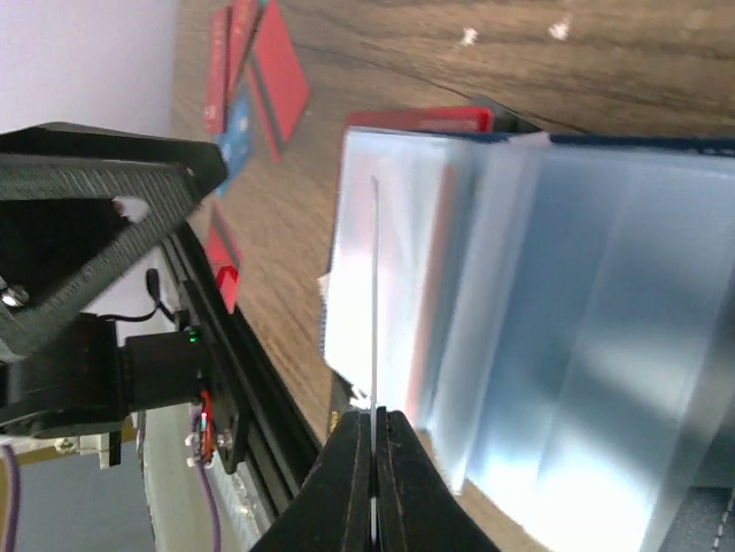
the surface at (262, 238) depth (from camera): 29.2cm
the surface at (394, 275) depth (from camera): 15.2cm
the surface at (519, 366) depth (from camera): 11.3cm
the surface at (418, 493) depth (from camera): 6.1cm
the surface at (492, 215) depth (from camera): 11.9cm
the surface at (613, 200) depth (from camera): 9.3cm
